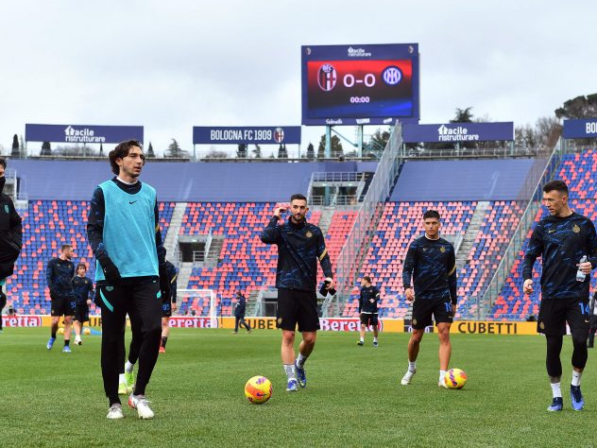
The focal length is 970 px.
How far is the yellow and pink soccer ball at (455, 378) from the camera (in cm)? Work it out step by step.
Endpoints: (444, 378), (467, 378)
Physical size: about 29.6 cm
Apparent size = 467 - 444 = 23 px
Distance from the camera = focal length * physical size / apparent size = 970 * 29.6 / 23 = 1248.3 cm
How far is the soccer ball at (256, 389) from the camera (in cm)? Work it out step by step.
Endpoints: (258, 375), (258, 404)
Physical size: about 29.1 cm
Apparent size = 404 - 375 = 29 px
Distance from the camera = focal length * physical size / apparent size = 970 * 29.1 / 29 = 973.3 cm
